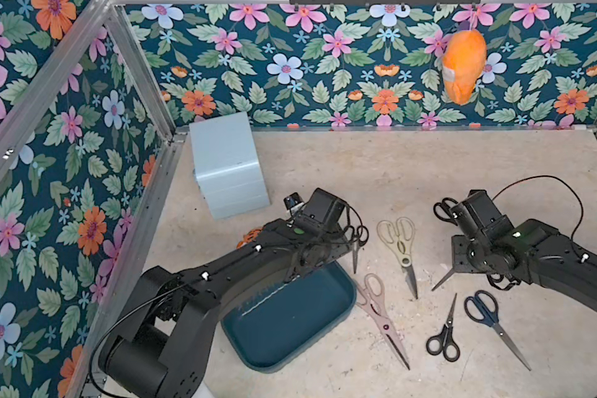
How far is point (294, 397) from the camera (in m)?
0.816
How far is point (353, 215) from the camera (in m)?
1.053
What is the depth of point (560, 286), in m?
0.577
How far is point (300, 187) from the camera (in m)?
1.114
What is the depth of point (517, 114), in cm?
123.9
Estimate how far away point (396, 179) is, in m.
1.129
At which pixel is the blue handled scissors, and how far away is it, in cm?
(482, 306), 90.8 cm
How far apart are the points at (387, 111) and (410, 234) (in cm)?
36.8
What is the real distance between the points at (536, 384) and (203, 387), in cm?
59.5
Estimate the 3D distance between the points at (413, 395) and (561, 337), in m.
0.315
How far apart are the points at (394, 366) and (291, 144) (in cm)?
61.9
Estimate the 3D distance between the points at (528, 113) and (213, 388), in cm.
99.9
